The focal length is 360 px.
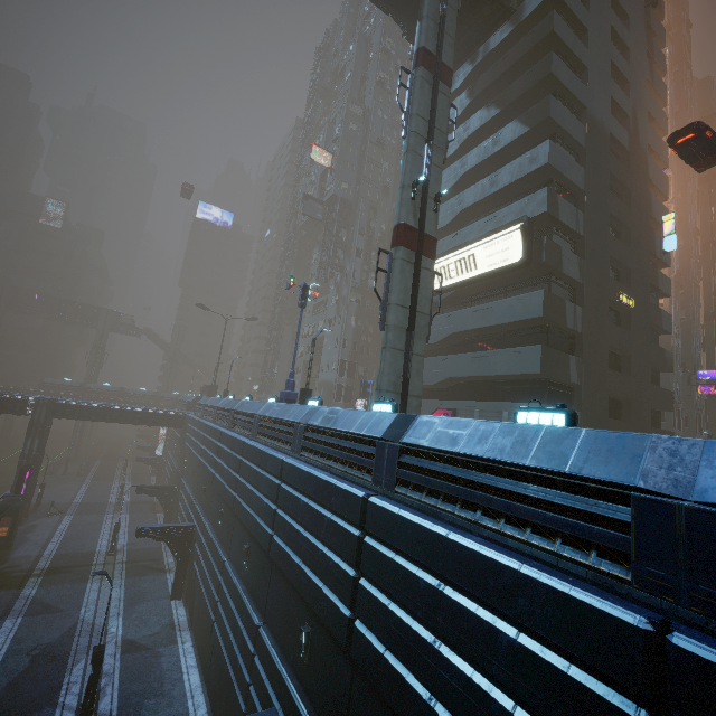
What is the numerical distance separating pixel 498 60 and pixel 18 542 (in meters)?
53.5

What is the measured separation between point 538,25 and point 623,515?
1190 inches

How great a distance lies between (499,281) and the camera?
2214cm

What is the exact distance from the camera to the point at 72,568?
2716 cm

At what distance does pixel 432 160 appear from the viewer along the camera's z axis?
54.3 feet

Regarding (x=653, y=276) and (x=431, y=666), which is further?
(x=653, y=276)

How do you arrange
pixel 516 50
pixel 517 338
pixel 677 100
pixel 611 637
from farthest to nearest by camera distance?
pixel 677 100, pixel 516 50, pixel 517 338, pixel 611 637

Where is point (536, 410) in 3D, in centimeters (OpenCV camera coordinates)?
(392, 114, 787)

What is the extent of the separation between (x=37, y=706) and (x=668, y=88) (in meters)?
72.0

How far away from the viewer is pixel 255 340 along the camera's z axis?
77.1m

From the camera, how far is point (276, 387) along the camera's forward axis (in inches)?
2202

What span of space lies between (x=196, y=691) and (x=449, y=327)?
23.9 meters

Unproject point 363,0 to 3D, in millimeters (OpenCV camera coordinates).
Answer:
(853, -60593, 60688)

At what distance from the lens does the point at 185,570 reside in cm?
2498

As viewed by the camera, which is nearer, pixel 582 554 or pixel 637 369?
pixel 582 554

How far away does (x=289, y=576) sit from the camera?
38.7 feet

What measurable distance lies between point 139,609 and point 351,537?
903 inches

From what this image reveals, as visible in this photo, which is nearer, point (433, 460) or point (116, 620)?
point (433, 460)

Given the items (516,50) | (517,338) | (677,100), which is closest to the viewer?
(517,338)

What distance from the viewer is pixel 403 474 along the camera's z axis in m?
8.69

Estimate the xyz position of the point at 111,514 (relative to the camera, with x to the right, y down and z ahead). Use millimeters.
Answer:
(-27584, 17451, 40031)

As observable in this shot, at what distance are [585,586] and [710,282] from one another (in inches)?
2204

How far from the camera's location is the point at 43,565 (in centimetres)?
2712
